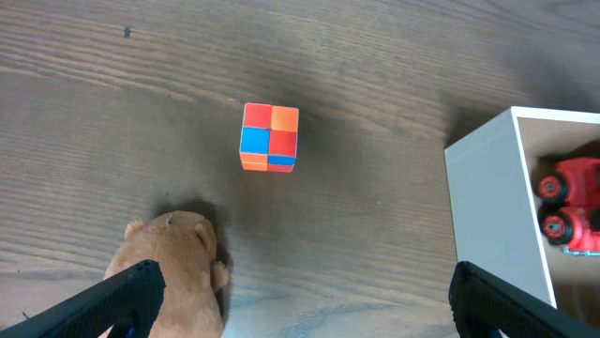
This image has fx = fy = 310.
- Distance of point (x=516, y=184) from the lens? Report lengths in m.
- approx. 0.241 metres
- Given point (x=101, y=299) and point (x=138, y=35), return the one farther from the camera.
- point (x=138, y=35)
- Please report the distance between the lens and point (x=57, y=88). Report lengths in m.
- approx. 0.311 metres
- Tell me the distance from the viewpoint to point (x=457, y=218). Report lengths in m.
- approx. 0.317 metres
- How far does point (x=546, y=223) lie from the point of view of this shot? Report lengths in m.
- approx. 0.327 metres
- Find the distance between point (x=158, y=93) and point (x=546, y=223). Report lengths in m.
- approx. 0.441 metres
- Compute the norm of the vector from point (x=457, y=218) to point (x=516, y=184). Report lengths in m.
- approx. 0.086 metres
